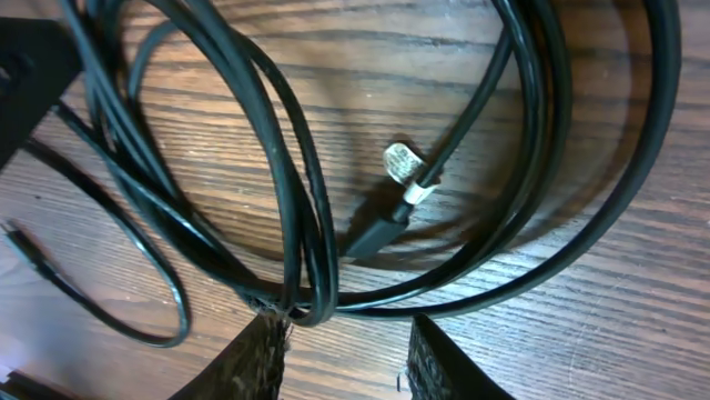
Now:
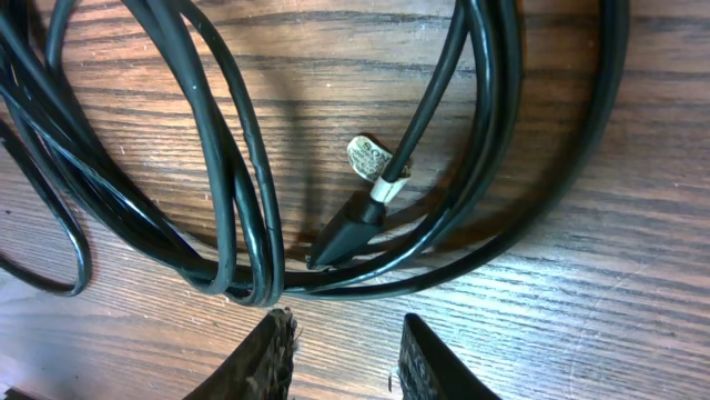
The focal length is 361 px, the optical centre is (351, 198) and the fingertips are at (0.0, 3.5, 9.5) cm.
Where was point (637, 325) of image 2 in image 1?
[632, 321]
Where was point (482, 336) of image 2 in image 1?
[491, 328]
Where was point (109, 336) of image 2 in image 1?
[124, 320]
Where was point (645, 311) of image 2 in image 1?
[640, 309]
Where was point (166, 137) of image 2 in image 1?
[208, 134]
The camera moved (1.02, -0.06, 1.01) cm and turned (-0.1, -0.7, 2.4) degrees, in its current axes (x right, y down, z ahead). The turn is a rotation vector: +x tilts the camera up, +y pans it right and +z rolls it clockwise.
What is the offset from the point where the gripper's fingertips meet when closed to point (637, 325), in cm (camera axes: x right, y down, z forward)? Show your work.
Match in image 1: (632, 321)
Lens distortion: small
Without the rotation = (632, 321) rotated by (0.1, 0.7, -2.4) degrees = (644, 309)
Disparity in y = 309 - 325 = -16 px
Pixels from centre = 309 - 198 = 111 px
Depth = (focal length * move down - pixels from centre * move ahead) / disparity = (361 * (-0.06) - 111 * 1.01) / (-16) = (-21.66 - 112.11) / (-16) = -133.77 / (-16) = 8.4 cm
Right of the camera = (x - centre x) * depth / focal length = (637 - 351) * 8.4 / 361 = 6.7 cm
Down from the camera = (y - centre y) * depth / focal length = (325 - 198) * 8.4 / 361 = 3.0 cm
Offset = (right, down, depth) - fingertips = (6.7, 3.0, 8.4) - (0.0, 3.5, 9.5) = (6.7, -0.5, -1.1) cm
Between the fingers? no
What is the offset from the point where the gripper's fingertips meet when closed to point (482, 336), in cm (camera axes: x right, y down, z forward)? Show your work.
Match in image 1: (491, 328)
Lens distortion: small
Without the rotation = (491, 328) rotated by (0.1, 0.7, -2.4) degrees = (501, 322)
Disparity in x = 501 - 482 = 19 px
Pixels from centre = 501 - 351 = 150 px
Depth = (focal length * move right - pixels from centre * move ahead) / disparity = (361 * 1.02 - 150 * 1.01) / 19 = (368.22 - 151.5) / 19 = 216.72 / 19 = 11.4 cm
Right of the camera = (x - centre x) * depth / focal length = (482 - 351) * 11.4 / 361 = 4.1 cm
Down from the camera = (y - centre y) * depth / focal length = (336 - 198) * 11.4 / 361 = 4.4 cm
Offset = (right, down, depth) - fingertips = (4.1, 4.4, 11.4) - (0.0, 3.5, 9.5) = (4.1, 0.9, 1.9) cm
Between the fingers? maybe
